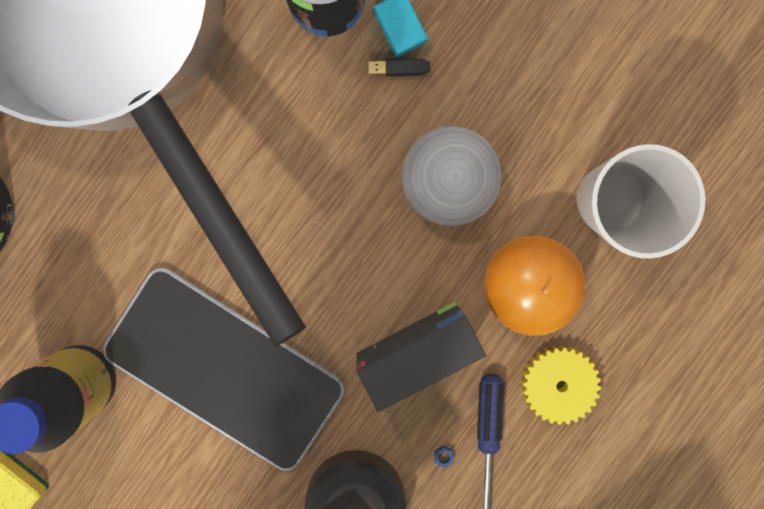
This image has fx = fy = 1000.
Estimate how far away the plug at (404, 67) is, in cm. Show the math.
True span ≈ 4.2 cm
Endpoints: (368, 67), (429, 67)
Apparent span = 429 - 368 = 61 px
Depth = focal length · true span / apparent span = 1000 · 4.2 / 61 = 68.9 cm
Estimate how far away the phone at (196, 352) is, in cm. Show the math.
True span ≈ 16.0 cm
Endpoints: (127, 308), (319, 430)
Apparent span = √((319 - 127)² + (430 - 308)²) = 227 px
Depth = focal length · true span / apparent span = 1000 · 16.0 / 227 = 70.5 cm
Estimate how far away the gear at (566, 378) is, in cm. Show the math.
True span ≈ 5.2 cm
Endpoints: (532, 409), (588, 360)
Apparent span = √((588 - 532)² + (409 - 360)²) = 74 px
Depth = focal length · true span / apparent span = 1000 · 5.2 / 74 = 70.3 cm
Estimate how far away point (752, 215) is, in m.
0.710
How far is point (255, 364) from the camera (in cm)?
70.2
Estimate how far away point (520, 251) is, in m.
0.658
